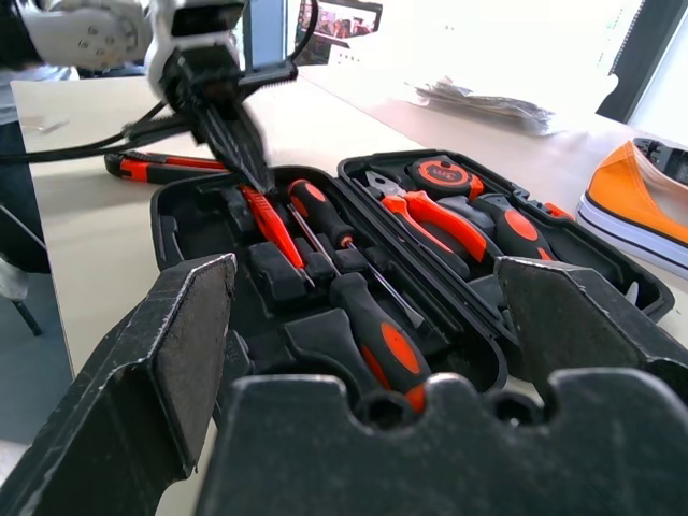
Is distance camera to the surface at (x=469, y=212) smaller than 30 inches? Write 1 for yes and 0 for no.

1

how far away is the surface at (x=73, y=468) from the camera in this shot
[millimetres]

approximately 53 millimetres

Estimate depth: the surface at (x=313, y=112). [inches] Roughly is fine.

approximately 24 inches

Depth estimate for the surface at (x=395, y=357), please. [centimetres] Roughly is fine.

approximately 20 centimetres

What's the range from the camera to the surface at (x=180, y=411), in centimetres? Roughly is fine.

approximately 6 centimetres

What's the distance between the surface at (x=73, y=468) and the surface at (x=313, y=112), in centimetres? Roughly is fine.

approximately 60 centimetres

